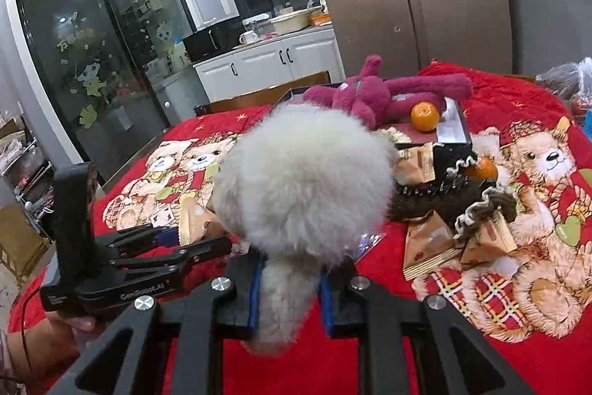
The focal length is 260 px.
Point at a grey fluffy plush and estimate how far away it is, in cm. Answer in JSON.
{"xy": [307, 183], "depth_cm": 8.5}
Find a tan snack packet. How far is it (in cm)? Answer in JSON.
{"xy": [429, 239], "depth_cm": 17.2}
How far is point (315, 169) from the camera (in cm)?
8.5
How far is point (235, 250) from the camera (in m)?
0.234
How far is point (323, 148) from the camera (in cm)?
8.7
